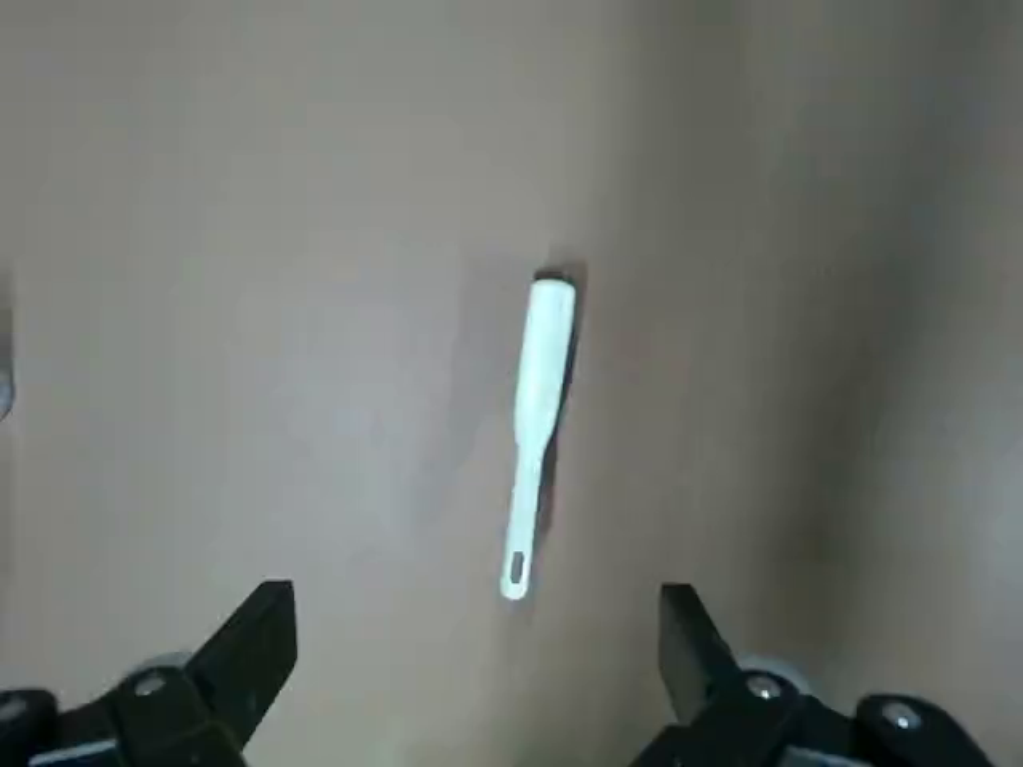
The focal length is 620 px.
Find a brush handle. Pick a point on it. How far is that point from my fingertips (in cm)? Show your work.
Where the fingertips would meet: at (481, 593), depth ~ 15.6 cm
Brush handle: at (520, 536), depth ~ 53.3 cm
Forward = object depth - fingertip depth = 53.3 - 15.6 = 37.7 cm
Right of the fingertips ~ 1.3 cm
Down from the fingertips ~ 7.3 cm
Distance = sqrt(forward**2 + right**2 + down**2) = sqrt(37.7**2 + 1.3**2 + 7.3**2) = 38.4 cm
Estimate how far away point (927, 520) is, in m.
0.615
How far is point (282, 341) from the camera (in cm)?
58.1
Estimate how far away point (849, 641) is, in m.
0.637
